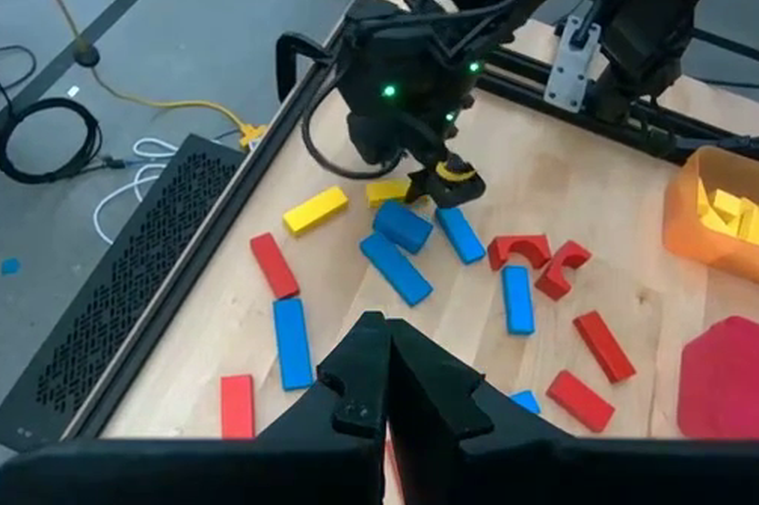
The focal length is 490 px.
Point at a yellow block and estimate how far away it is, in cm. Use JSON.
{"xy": [328, 204], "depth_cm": 56.4}
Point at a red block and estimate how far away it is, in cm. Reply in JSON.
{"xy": [592, 327], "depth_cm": 52.8}
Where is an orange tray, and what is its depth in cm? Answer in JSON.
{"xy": [729, 172], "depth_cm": 59.2}
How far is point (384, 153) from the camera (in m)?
0.464
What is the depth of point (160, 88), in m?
1.721
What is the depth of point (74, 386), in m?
0.722
